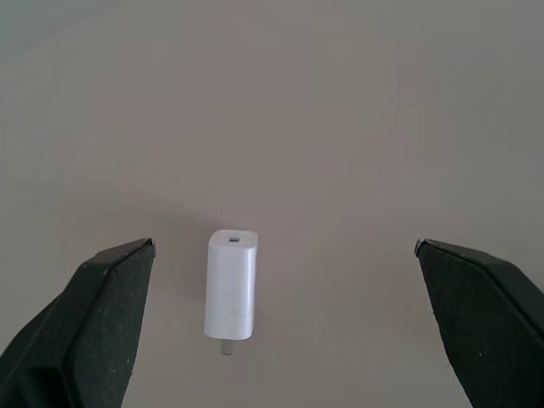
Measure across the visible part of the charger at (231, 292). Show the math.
Actual size ≈ 2.2 cm
Endpoints: (206, 291), (254, 293)
Size in the image = sqrt((254 - 206)^2 + (293 - 291)^2) = 48 px
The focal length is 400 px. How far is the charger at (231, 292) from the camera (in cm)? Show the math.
Depth = focal length * actual size / size in the image = 400 * 2.2 / 48 = 18.3 cm
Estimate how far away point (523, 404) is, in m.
0.065
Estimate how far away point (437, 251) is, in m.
0.094
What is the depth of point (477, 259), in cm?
8.1
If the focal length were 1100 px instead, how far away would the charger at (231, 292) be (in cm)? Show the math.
Depth = focal length * actual size / size in the image = 1100 * 2.2 / 48 = 50.4 cm
